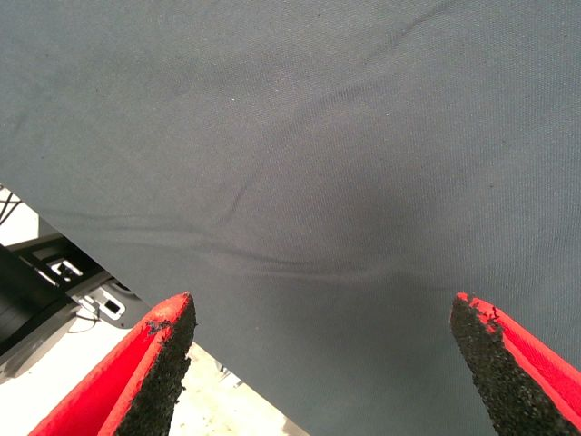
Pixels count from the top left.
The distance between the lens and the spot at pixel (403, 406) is 0.218 m.
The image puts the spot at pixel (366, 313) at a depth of 0.202 m.
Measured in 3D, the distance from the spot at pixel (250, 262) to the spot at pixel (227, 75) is 0.100 m.
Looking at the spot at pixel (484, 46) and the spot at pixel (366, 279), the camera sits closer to the spot at pixel (484, 46).
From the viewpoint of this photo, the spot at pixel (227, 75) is 0.171 m away.
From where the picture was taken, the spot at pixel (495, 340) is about 0.076 m away.
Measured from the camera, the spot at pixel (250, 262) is 0.202 m away.
